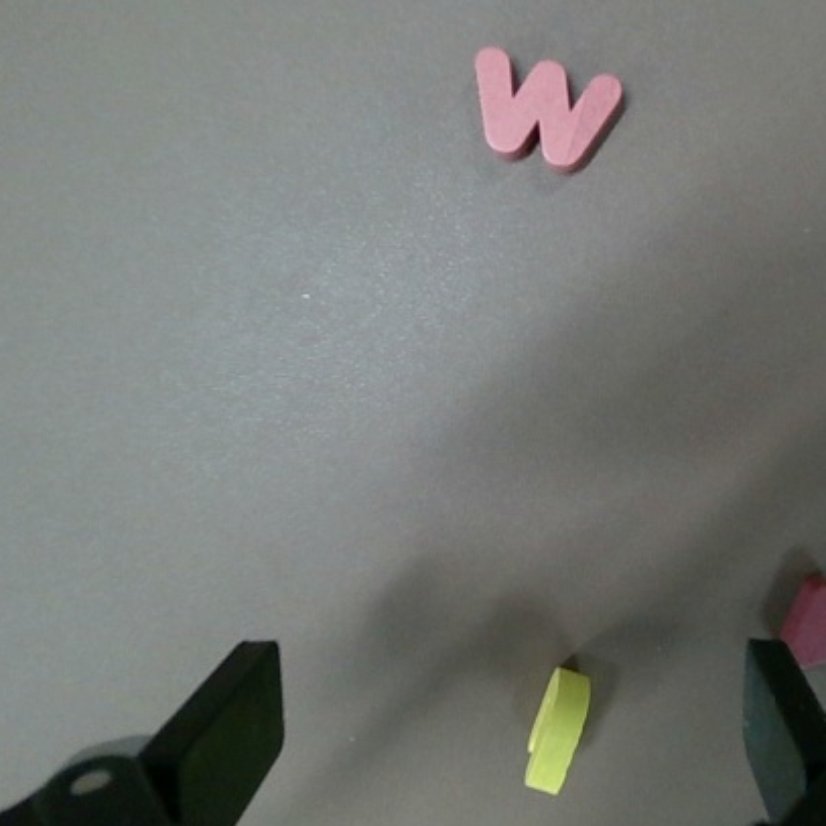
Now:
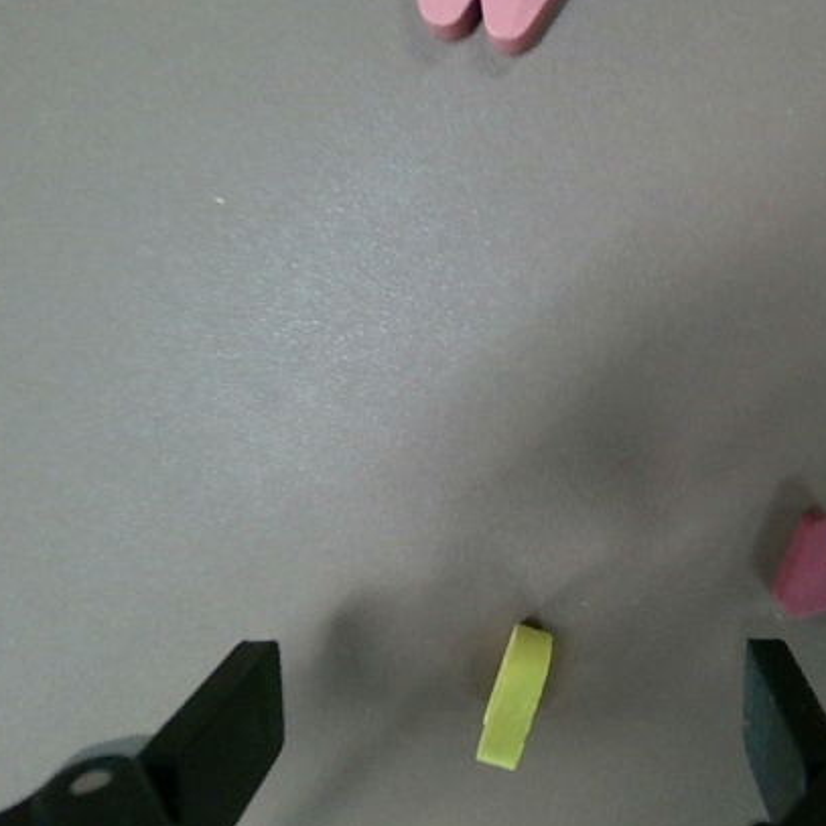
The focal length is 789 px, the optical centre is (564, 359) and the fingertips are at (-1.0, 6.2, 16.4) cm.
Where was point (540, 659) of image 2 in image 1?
[580, 700]
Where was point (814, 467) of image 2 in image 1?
[817, 538]
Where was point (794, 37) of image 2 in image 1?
[813, 163]
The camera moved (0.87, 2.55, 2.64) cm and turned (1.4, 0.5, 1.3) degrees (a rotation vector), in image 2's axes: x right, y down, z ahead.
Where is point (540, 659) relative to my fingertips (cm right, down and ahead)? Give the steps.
Same point in image 1: (580, 700)
Lens distortion: small
Without the rotation = (580, 700) rotated by (-1.4, -0.5, -1.3) degrees = (581, 723)
Parallax in y = 723 - 659 = 64 px
Pixels from centre = 723 - 359 = 364 px
Depth = (focal length * move down - pixels from centre * move ahead) / parallax = (789 * 2.55 - 364 * 2.64) / 64 = (2011.95 - 960.96) / 64 = 1050.99 / 64 = 16.4 cm
Right of the camera = (x - centre x) * depth / focal length = (540 - 564) * 16.4 / 789 = -0.5 cm
Down from the camera = (y - centre y) * depth / focal length = (659 - 359) * 16.4 / 789 = 6.2 cm
From the fingertips = (right, down, depth) - fingertips = (-0.5, 6.2, 16.4) - (-1.0, 6.2, 16.4) = (0.5, 0.0, 0.0) cm
Is that point where the fingertips would close? yes
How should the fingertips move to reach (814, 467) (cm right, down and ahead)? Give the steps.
Same point in image 1: (817, 538)
Lens distortion: small
Without the rotation = (817, 538) rotated by (-1.4, -0.5, -1.3) degrees = (815, 552)
Parallax in y = 552 - 467 = 85 px
Pixels from centre = 552 - 359 = 193 px
Depth = (focal length * move down - pixels from centre * move ahead) / parallax = (789 * 2.55 - 193 * 2.64) / 85 = (2011.95 - 509.52) / 85 = 1502.43 / 85 = 17.7 cm
Right of the camera = (x - centre x) * depth / focal length = (814 - 564) * 17.7 / 789 = 5.6 cm
Down from the camera = (y - centre y) * depth / focal length = (467 - 359) * 17.7 / 789 = 2.4 cm
From the fingertips = (right, down, depth) - fingertips = (5.6, 2.4, 17.7) - (-1.0, 6.2, 16.4) = (6.6, -3.8, 1.3) cm
Is that point where the fingertips would close? no
